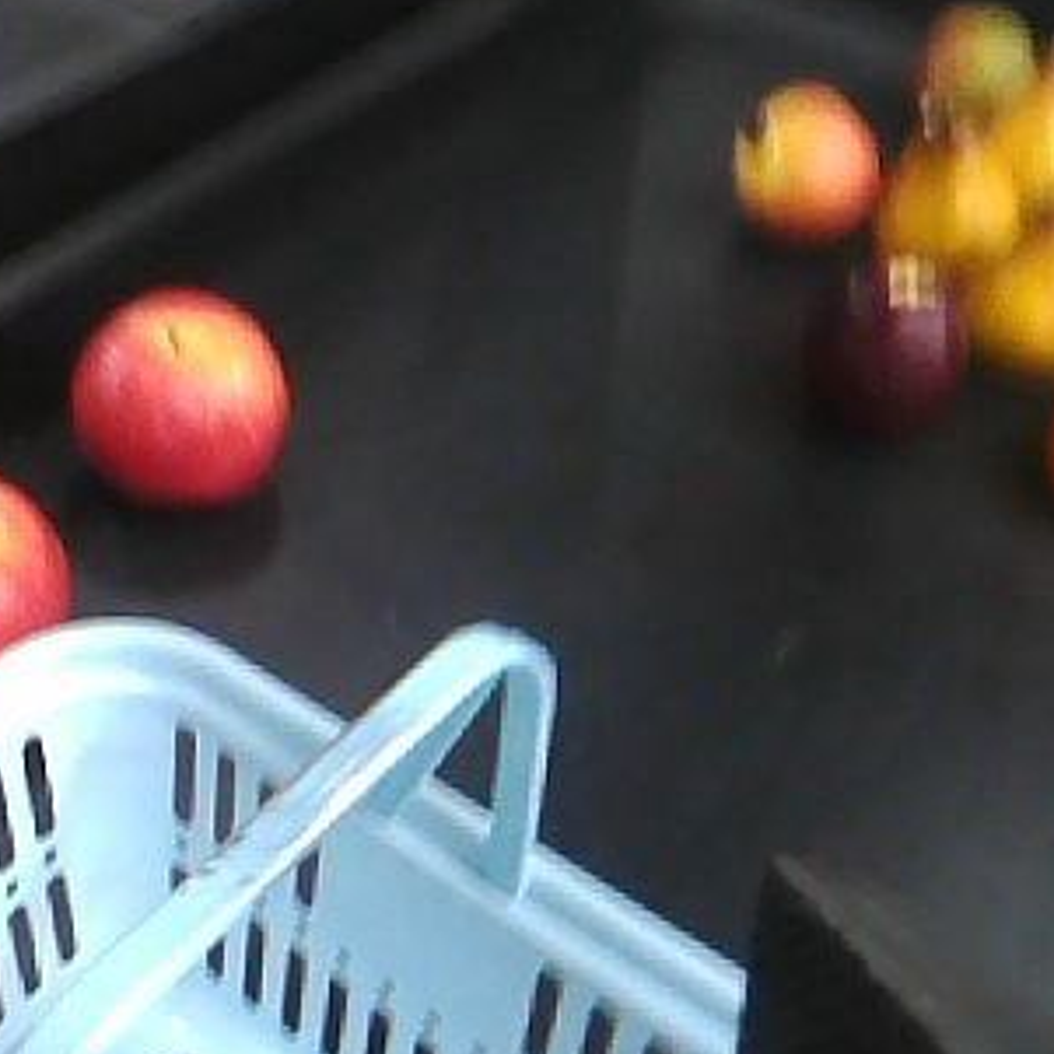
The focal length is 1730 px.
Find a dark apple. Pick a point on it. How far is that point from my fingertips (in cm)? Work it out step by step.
Where the fingertips would meet: at (295, 982), depth ≈ 12.0 cm
Dark apple: at (887, 344), depth ≈ 80.6 cm
Ahead = object depth - fingertip depth = 80.6 - 12.0 = 68.6 cm
Right of the fingertips ≈ 27.6 cm
Down from the fingertips ≈ -12.5 cm
Straight-line distance = √(ahead² + right² + down²) = √(68.6² + 27.6² + (-12.5)²) = 75.0 cm
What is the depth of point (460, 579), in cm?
78.7
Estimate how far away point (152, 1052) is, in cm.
58.7
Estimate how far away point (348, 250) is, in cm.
100.9
